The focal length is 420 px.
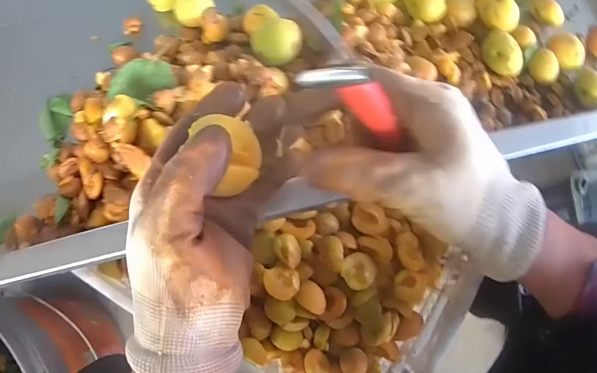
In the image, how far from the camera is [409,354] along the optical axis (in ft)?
1.82

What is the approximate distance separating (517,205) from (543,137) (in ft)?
0.67

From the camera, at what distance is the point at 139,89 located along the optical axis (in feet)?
1.17

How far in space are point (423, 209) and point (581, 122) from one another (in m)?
0.30

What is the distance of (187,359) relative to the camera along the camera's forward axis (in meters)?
0.19

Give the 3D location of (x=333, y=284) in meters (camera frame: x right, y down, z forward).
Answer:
(0.048, 0.131, 0.553)

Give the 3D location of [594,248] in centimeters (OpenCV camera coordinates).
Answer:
(19.5, 3.5, 22.2)

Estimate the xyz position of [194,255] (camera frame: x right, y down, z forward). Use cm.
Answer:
(-4.9, 3.2, 19.1)

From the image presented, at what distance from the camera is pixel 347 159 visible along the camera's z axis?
0.20m

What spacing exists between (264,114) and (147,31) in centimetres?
24.9

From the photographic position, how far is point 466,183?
0.20 meters

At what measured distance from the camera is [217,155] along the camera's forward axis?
0.678ft

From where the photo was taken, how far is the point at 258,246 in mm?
536

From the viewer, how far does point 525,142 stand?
357 mm

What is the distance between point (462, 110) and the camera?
0.21m
